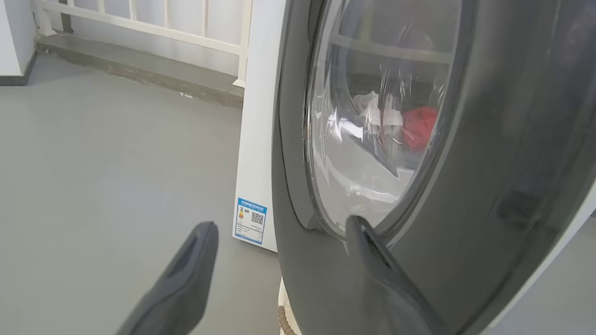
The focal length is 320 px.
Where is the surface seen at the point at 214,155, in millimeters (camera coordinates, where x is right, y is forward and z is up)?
(-254, 974, 36)

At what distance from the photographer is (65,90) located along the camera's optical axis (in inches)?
47.86

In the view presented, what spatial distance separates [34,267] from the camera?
1.788 ft

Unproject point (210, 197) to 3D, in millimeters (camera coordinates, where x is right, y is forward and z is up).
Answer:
(-220, 805, -76)

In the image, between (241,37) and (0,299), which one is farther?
(241,37)

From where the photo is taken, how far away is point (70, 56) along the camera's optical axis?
133.1 cm

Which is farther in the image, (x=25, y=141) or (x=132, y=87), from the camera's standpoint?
(x=132, y=87)

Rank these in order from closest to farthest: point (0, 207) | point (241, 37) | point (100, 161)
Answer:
point (0, 207), point (100, 161), point (241, 37)

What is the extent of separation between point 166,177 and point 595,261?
119.6 cm

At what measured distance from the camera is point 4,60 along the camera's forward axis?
45.48 inches

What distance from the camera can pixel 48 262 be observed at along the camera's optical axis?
560 mm

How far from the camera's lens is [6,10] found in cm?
108.5

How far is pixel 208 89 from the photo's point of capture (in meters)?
1.226

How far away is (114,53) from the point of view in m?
1.320

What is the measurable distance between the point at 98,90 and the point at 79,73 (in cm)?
25.0

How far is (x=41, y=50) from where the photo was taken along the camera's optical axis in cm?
134.5

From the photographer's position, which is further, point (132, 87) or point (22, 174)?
point (132, 87)

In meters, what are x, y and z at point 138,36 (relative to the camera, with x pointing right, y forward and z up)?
(-0.673, 1.328, 0.554)

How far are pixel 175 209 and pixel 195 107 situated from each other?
59.5 centimetres

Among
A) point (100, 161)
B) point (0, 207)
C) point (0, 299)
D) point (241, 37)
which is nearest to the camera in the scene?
point (0, 299)

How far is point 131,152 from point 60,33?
0.920 metres

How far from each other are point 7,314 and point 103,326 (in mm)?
148

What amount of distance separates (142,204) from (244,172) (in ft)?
1.028
